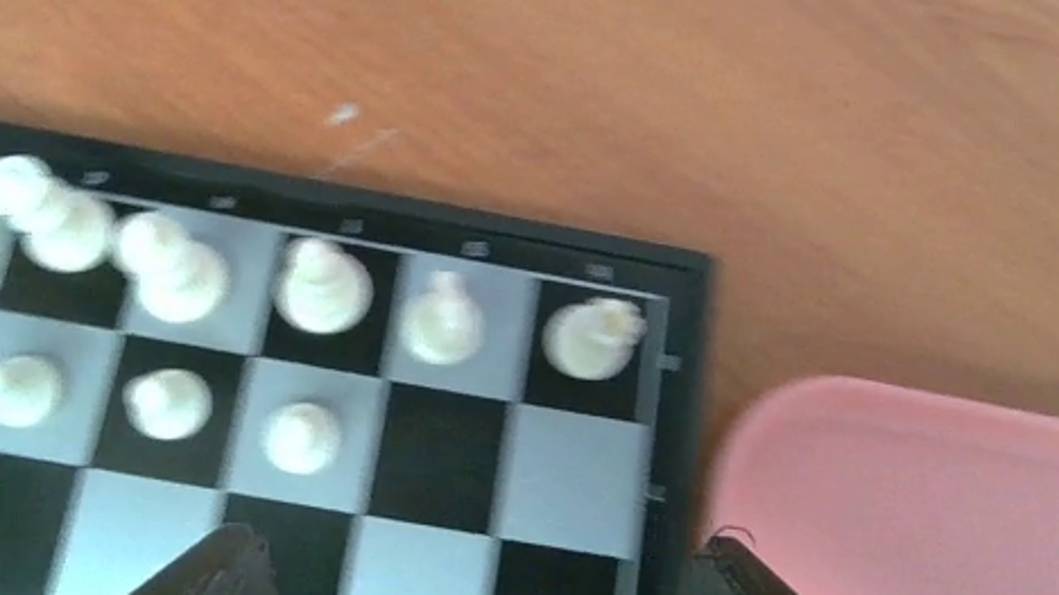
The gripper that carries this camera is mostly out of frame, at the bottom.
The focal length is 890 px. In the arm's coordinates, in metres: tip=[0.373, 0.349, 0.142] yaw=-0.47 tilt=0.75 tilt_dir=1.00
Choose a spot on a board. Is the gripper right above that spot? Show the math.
Board: pixel (478, 566)
Where the gripper would land: (440, 558)
Offset right in the image ≈ 0.009 m
Offset up in the image ≈ -0.001 m
Image right, in the arm's axes = (cos(yaw), sin(yaw)) = (cos(-0.47), sin(-0.47)) = (0.892, -0.453)
Image up, in the arm's axes = (-sin(yaw), cos(yaw)) = (0.453, 0.892)
Move = offset right × image right + offset up × image up = 0.009 × (0.892, -0.453) + (-0.001) × (0.453, 0.892) = (0.008, -0.005) m
New position = tip + move = (0.373, 0.349) + (0.008, -0.005) = (0.381, 0.344) m
Distance to move = √(0.008² + (-0.005)²) = 0.009 m
Lined up (within 0.02 m)? 0.009 < 0.02, so yes
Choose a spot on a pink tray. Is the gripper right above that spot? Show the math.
Pink tray: pixel (1005, 555)
Where the gripper would land: (440, 558)
Offset right in the image ≈ 0.148 m
Offset up in the image ≈ 0.001 m
Image right, in the arm's axes = (cos(yaw), sin(yaw)) = (cos(-0.47), sin(-0.47)) = (0.892, -0.453)
Image up, in the arm's axes = (-sin(yaw), cos(yaw)) = (0.453, 0.892)
Move = offset right × image right + offset up × image up = 0.148 × (0.892, -0.453) + 0.001 × (0.453, 0.892) = (0.132, -0.066) m
New position = tip + move = (0.373, 0.349) + (0.132, -0.066) = (0.505, 0.283) m
Distance to move = √(0.132² + (-0.066)²) = 0.148 m
Lined up (within 0.02 m)? 0.148 ≥ 0.02, so no
